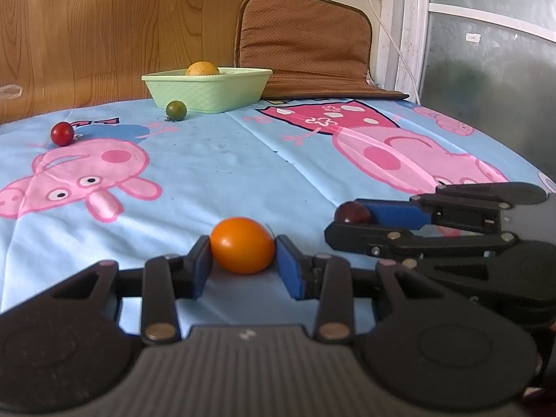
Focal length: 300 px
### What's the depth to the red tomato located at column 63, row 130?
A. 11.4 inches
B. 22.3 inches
A

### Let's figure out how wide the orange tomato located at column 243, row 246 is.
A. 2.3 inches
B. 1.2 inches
B

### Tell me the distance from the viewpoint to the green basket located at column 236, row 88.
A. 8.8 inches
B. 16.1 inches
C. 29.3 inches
B

